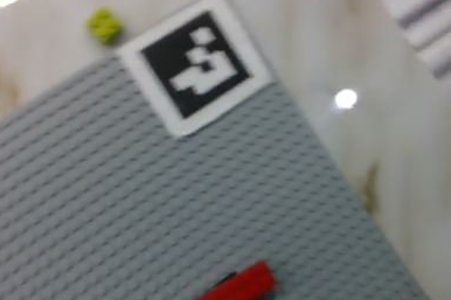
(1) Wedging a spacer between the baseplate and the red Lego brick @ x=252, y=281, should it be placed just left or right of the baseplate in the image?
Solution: right
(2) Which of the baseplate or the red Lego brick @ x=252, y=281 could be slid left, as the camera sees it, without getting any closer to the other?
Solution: the baseplate
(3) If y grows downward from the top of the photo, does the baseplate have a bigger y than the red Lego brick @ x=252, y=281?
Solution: no
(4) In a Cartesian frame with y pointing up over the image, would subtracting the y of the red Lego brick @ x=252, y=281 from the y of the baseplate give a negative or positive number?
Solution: positive
